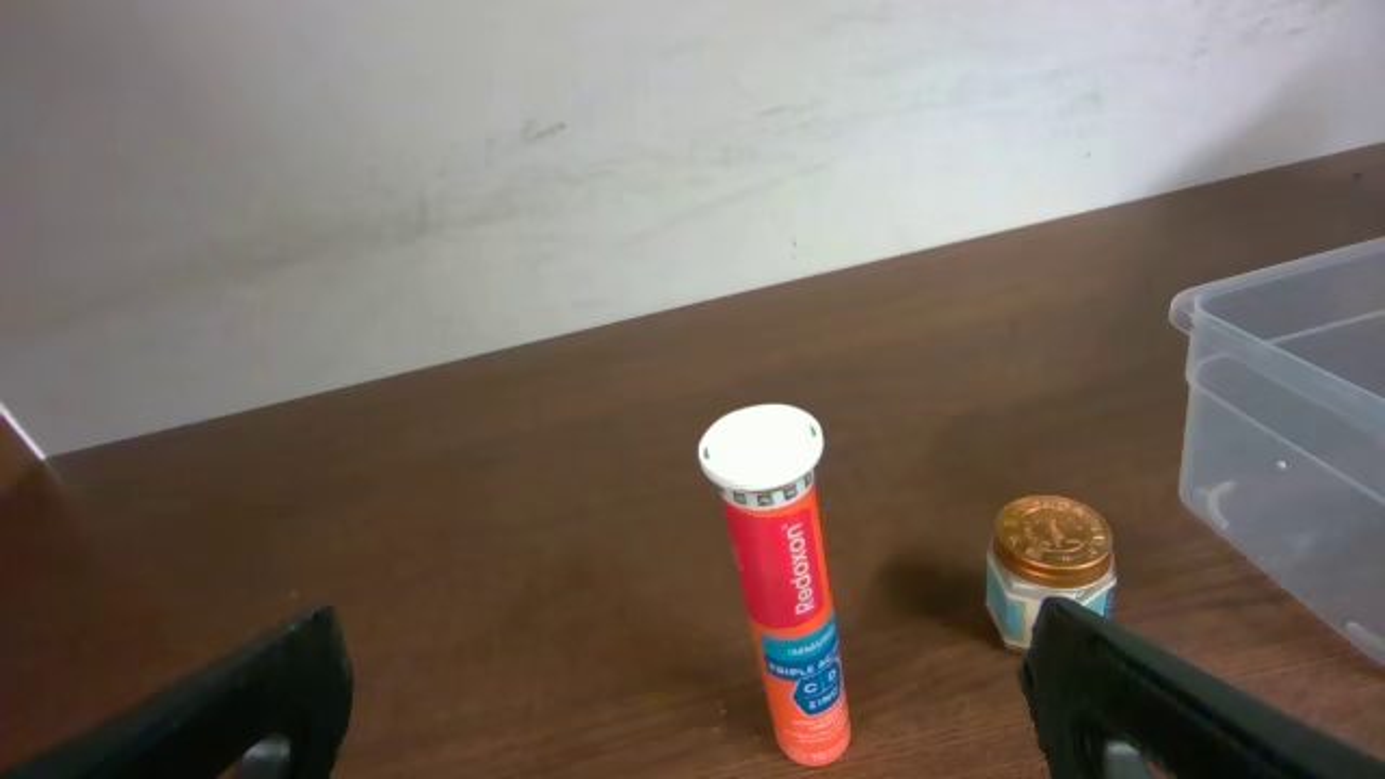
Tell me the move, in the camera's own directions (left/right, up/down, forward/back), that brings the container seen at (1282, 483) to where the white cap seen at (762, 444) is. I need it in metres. left by 0.197 / up by 0.020 / back by 0.073
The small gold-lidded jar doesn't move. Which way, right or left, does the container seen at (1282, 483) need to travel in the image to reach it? left
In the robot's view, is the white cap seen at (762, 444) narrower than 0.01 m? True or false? false
